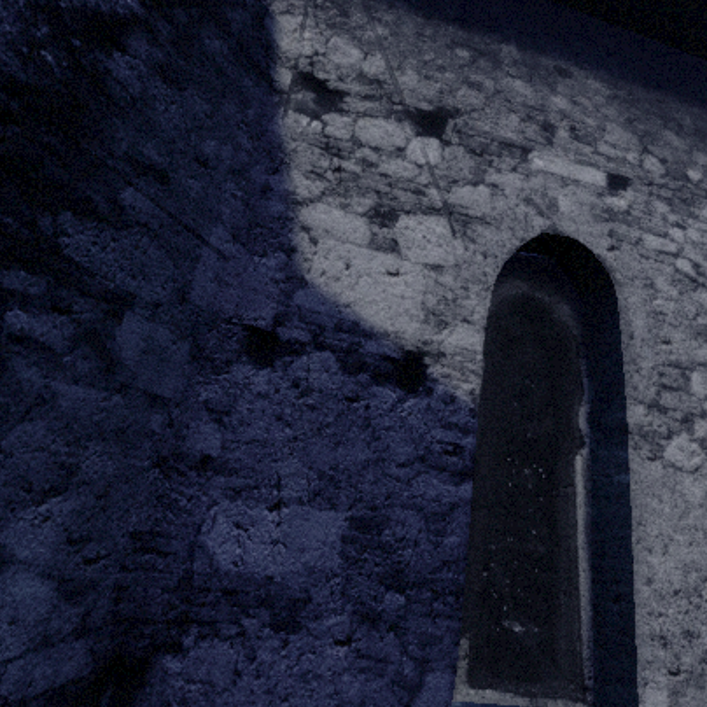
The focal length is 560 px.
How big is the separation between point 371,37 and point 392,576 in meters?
3.02

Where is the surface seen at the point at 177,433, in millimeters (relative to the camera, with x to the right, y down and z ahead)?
(-793, 351, 2564)

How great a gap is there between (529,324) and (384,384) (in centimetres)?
123

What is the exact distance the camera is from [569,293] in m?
3.69

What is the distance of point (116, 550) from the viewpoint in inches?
90.9

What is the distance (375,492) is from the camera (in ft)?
9.07

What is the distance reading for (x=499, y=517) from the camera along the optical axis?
3266 mm

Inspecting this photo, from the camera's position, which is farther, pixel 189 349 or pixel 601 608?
pixel 601 608

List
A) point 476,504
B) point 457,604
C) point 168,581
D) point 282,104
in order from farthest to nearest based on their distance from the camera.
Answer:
point 476,504, point 282,104, point 457,604, point 168,581

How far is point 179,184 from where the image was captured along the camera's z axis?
2442 millimetres

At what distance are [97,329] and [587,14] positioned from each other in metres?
3.90

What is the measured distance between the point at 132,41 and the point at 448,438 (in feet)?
7.56

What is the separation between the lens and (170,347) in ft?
8.15

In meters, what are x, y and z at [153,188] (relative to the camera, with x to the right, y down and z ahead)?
(-0.84, -0.70, 2.31)

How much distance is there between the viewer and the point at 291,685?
2.51 meters

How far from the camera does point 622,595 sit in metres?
3.11

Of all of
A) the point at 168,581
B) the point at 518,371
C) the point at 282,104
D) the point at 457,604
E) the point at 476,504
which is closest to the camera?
the point at 168,581

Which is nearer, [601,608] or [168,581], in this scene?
[168,581]

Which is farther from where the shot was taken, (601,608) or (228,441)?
(601,608)

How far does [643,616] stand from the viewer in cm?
302

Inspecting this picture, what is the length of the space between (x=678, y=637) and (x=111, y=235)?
3.41m

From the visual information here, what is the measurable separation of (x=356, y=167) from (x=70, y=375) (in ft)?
6.06

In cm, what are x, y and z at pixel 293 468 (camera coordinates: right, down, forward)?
(-28, 53, 268)
